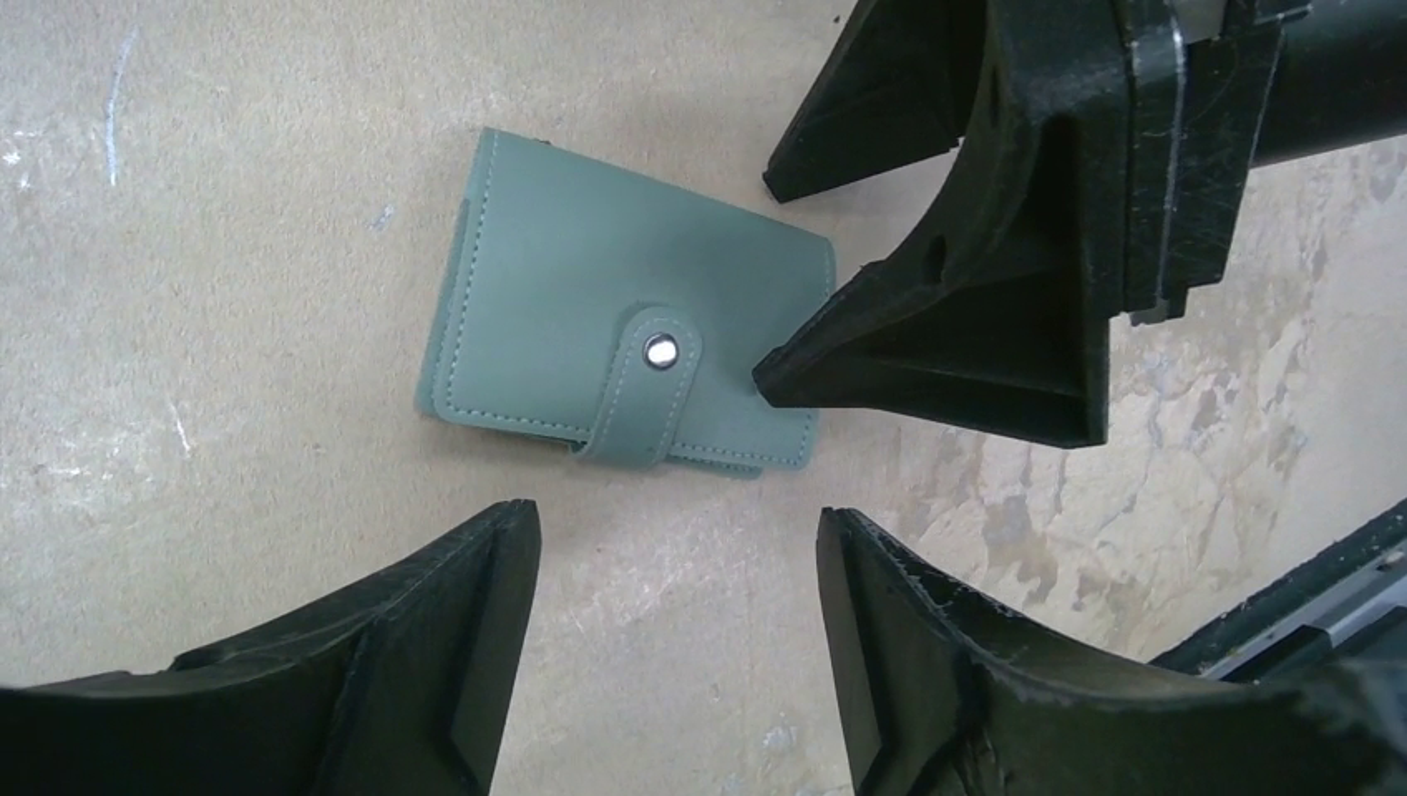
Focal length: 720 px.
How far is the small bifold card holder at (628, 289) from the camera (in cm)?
19.7
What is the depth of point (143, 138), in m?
0.163
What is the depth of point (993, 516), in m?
0.271
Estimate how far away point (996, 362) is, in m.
0.152
